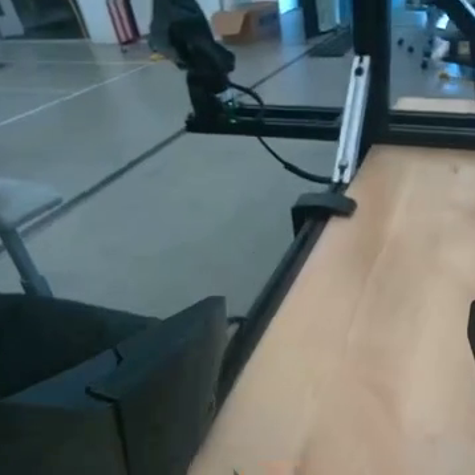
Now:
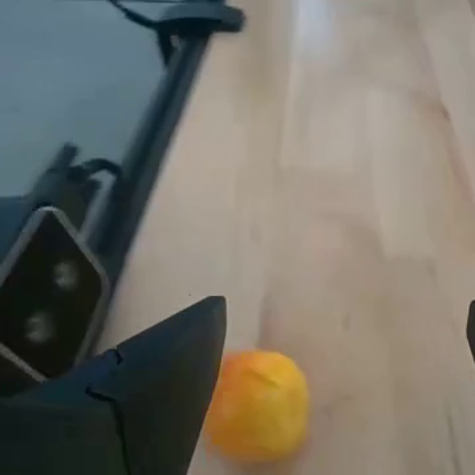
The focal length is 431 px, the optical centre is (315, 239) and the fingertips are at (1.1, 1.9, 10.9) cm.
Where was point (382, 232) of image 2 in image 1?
[406, 406]
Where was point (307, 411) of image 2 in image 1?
out of view
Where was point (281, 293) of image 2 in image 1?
[321, 442]
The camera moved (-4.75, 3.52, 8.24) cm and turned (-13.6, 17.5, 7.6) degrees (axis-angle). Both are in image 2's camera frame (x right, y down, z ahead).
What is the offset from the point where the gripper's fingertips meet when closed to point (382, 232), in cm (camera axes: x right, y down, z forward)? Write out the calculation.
Same point in image 1: (406, 406)
Lens distortion: small
Without the rotation = (406, 406) rotated by (13.6, -17.5, -7.6) degrees = (284, 290)
Disparity in x = 284 - 382 = -98 px
Pixels from centre = 284 - 315 = -31 px
Depth = (focal length * move right - pixels from centre * move ahead) / disparity = (431 * (-4.75) - (-31) * 8.24) / (-98) = (-2047.25 - (-255.44)) / (-98) = -1791.81 / (-98) = 18.3 cm
Right of the camera = (x - centre x) * depth / focal length = (382 - 315) * 18.3 / 431 = 2.8 cm
Down from the camera = (y - centre y) * depth / focal length = (232 - 239) * 18.3 / 431 = -0.3 cm
Offset = (right, down, depth) - fingertips = (2.8, -0.3, 18.3) - (1.1, 1.9, 10.9) = (1.7, -2.2, 7.4) cm
Between the fingers? no
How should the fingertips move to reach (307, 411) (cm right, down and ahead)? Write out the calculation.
Same point in image 1: out of view, so can't triangulate
Depth by eye ~ 12.3 cm
Right of the camera = (x - centre x) * depth / focal length = (307 - 315) * 12.3 / 431 = -0.2 cm
Down from the camera = (y - centre y) * depth / focal length = (411 - 239) * 12.3 / 431 = 4.9 cm
Offset = (right, down, depth) - fingertips = (-0.2, 4.9, 12.3) - (1.1, 1.9, 10.9) = (-1.3, 3.0, 1.4) cm
Between the fingers? no
